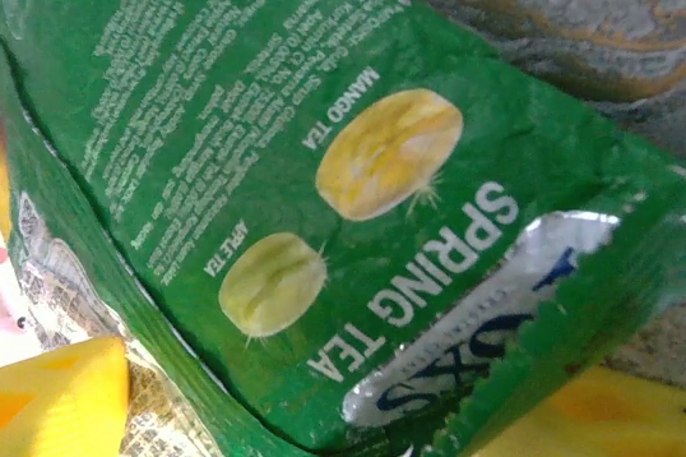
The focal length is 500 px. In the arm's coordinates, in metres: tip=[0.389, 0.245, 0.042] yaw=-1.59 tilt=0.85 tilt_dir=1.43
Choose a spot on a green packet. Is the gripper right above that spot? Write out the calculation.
Green packet: at (253, 181)
Where the gripper would land: (285, 357)
Offset right in the picture ≈ 0.010 m (measured in the arm's xy plane; from this camera angle, the point appears left of the landing spot)
Offset up in the picture ≈ 0.042 m
Picture right, in the arm's axes = (cos(yaw), sin(yaw)) = (cos(-1.59), sin(-1.59)) = (-0.019, -1.000)
Picture up, in the arm's axes = (-sin(yaw), cos(yaw)) = (1.000, -0.019)
Move = offset right × picture right + offset up × picture up = 0.010 × (-0.019, -1.000) + 0.042 × (1.000, -0.019) = (0.042, -0.011) m
New position = tip + move = (0.389, 0.245) + (0.042, -0.011) = (0.431, 0.234) m
Distance to move = √(0.042² + (-0.011)²) = 0.043 m
Lined up (within 0.02 m)? 0.043 ≥ 0.02, so no
